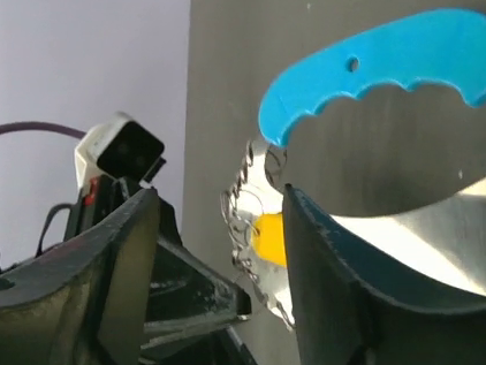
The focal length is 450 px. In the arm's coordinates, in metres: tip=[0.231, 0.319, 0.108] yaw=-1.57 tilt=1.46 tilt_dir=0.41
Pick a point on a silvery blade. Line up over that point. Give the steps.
Silvery blade: pixel (465, 194)
Spot straight below the gripper: (448, 205)
Error right in the image ≈ 0.008 m
Error up in the image ≈ 0.004 m
Image right, in the arm's axes = (cos(yaw), sin(yaw)) = (cos(-1.57), sin(-1.57)) = (0.001, -1.000)
Image up, in the arm's axes = (-sin(yaw), cos(yaw)) = (1.000, 0.001)
Move = error right × image right + error up × image up = 0.008 × (0.001, -1.000) + 0.004 × (1.000, 0.001) = (0.004, -0.008) m
New position = tip + move = (0.231, 0.319) + (0.004, -0.008) = (0.235, 0.311) m
Distance to move = √(0.004² + (-0.008)²) = 0.009 m
Lined up already (within 0.02 m)? 0.009 < 0.02, so yes
